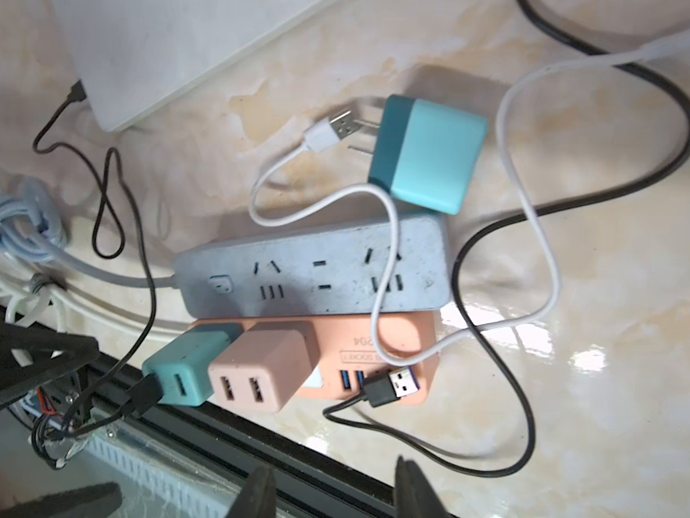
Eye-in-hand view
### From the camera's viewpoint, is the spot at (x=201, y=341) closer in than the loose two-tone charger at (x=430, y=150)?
No.

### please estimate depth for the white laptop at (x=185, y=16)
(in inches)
8.4 in.

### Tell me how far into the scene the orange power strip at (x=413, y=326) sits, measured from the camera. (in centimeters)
19.1 cm.

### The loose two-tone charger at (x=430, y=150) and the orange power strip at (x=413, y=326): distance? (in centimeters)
7.9 cm.

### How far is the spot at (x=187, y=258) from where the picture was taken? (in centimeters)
24.2 cm.

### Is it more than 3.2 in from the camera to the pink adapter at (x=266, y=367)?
Yes.

